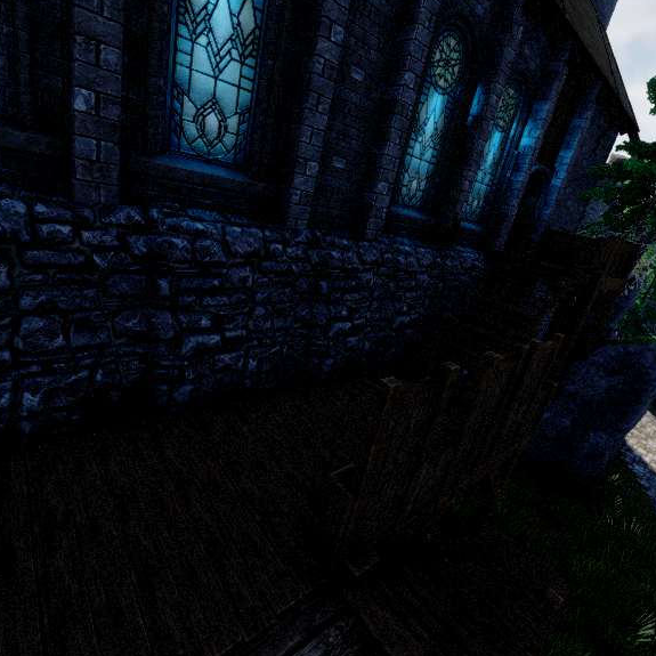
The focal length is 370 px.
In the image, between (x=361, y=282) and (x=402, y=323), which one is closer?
(x=361, y=282)

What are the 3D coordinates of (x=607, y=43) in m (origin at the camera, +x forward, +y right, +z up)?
(14.00, 11.12, 11.30)

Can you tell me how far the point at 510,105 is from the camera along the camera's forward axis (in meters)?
9.70

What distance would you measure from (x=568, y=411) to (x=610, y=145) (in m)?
11.5

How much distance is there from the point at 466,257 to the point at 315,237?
5318 mm

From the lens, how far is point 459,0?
710 centimetres

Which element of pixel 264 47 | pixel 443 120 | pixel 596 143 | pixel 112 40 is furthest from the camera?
pixel 596 143

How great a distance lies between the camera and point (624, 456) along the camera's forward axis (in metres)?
17.3

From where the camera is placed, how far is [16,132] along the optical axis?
3908mm

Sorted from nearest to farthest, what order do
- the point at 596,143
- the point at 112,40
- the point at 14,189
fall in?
the point at 112,40
the point at 14,189
the point at 596,143

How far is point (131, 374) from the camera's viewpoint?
5.27m

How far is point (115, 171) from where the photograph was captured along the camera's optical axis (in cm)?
438

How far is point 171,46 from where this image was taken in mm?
4607

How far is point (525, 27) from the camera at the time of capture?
28.5 feet

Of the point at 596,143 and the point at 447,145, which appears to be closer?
the point at 447,145

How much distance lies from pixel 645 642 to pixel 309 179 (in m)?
13.1

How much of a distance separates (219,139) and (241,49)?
126 centimetres

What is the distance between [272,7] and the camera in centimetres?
508

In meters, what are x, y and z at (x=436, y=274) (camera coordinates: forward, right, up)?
(9.43, 2.83, 1.41)

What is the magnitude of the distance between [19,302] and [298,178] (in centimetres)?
413

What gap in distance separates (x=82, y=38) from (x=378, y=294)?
6.19m

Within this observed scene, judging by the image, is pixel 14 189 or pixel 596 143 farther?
pixel 596 143

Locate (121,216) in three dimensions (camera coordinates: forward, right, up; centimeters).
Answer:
(476, -270, 147)
